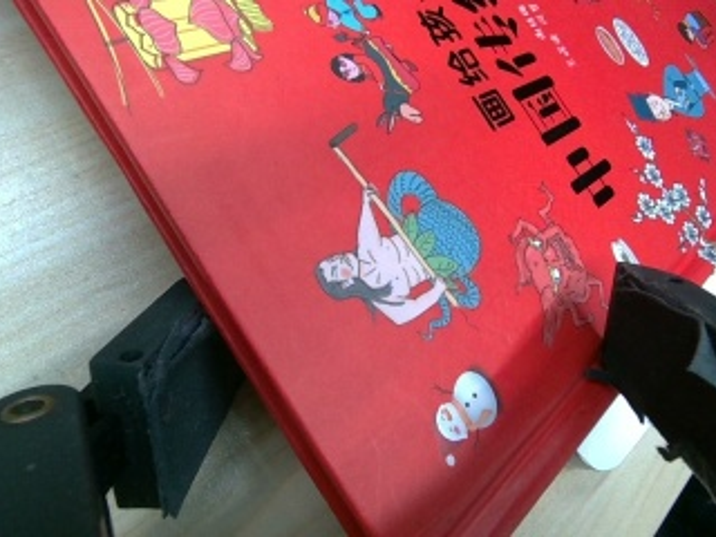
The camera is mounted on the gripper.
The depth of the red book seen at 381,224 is 3 in.
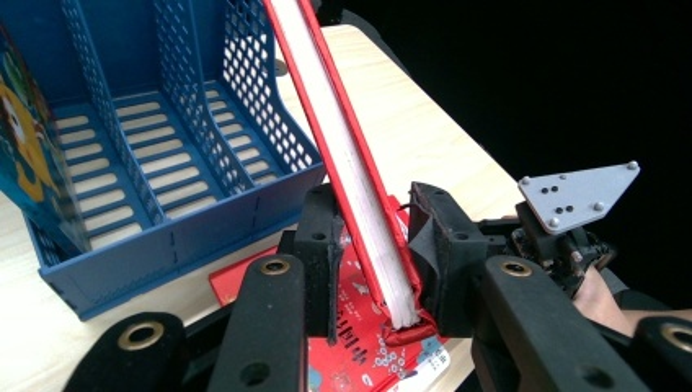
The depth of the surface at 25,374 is 11 in.
